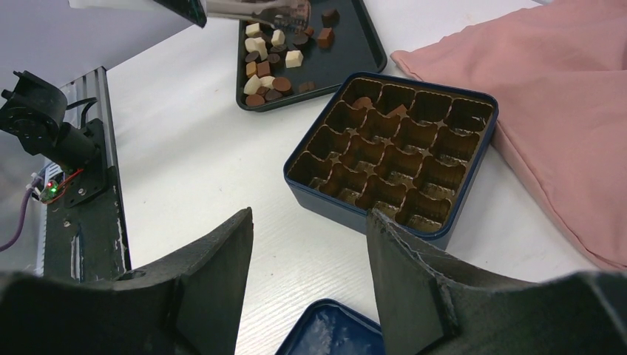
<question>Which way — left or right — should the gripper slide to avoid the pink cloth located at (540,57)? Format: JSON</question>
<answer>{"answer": "left"}</answer>
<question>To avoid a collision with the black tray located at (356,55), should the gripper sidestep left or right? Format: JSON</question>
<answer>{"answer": "left"}</answer>
